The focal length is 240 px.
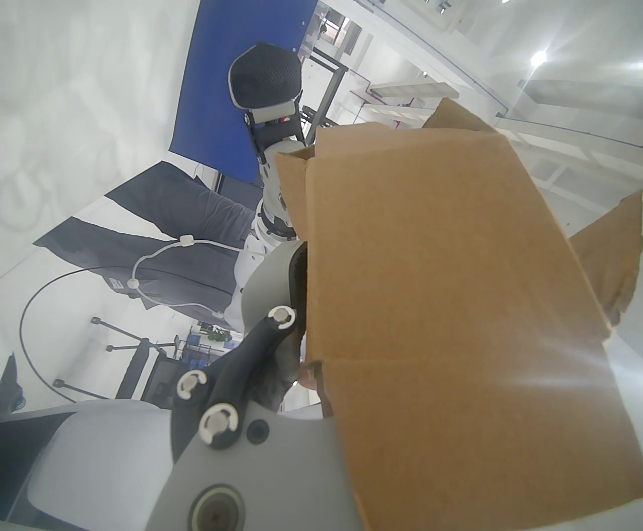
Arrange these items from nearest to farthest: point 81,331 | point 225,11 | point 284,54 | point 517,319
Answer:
point 517,319, point 284,54, point 225,11, point 81,331

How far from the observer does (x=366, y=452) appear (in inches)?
2.22

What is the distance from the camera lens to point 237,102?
0.602ft

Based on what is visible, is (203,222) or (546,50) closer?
(203,222)

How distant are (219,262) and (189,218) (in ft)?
0.636

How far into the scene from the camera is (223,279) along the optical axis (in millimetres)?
745

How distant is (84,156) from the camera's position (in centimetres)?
25.5

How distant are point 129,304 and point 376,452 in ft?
9.192

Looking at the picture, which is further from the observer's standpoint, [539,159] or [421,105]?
[421,105]

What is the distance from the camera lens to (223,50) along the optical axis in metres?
0.436

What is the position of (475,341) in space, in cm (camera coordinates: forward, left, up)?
(6.8, -4.7, -2.2)

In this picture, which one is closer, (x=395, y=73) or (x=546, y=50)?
(x=546, y=50)

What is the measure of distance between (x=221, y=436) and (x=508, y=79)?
268.67 inches

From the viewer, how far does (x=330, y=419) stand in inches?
2.50

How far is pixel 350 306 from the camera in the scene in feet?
0.250

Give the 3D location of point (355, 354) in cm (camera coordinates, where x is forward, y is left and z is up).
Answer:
(6.9, -1.2, -2.6)

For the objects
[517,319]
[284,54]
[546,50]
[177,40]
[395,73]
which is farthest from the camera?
[395,73]

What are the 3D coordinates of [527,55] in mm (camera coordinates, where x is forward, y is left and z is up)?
(3835, -3875, 3771)

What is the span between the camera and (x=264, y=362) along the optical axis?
0.078 meters

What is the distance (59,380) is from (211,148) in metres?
1.939

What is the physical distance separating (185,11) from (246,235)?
0.592 meters

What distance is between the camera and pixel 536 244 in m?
0.080

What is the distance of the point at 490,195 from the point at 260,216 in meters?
0.245
